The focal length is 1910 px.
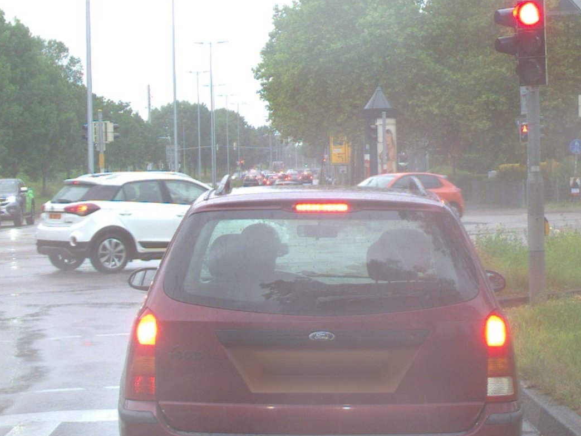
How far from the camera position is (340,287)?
7.36m

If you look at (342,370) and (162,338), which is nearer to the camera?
(342,370)

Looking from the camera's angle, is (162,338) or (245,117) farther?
(162,338)

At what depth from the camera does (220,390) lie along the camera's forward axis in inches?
288

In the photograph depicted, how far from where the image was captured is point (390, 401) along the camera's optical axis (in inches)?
286

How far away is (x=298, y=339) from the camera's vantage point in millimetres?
7288

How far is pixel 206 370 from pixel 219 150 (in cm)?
84

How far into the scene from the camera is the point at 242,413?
286 inches

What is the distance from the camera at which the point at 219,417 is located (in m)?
7.33

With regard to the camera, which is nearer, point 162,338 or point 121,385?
point 121,385

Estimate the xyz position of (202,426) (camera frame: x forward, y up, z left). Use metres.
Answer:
(7.41, -0.80, 0.34)

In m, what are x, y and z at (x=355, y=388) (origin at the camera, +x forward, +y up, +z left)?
(7.28, -0.65, -0.25)

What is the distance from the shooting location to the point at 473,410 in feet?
23.9

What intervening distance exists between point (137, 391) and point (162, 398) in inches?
4.4

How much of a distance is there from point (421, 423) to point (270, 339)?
0.66 meters

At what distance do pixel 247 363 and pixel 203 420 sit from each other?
276mm

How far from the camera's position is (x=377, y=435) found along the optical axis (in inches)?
286

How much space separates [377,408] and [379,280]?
49 cm

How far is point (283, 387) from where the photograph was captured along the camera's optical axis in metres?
7.32

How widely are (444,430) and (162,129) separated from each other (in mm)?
1574

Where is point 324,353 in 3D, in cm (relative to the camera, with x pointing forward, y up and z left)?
(733, -52, -13)
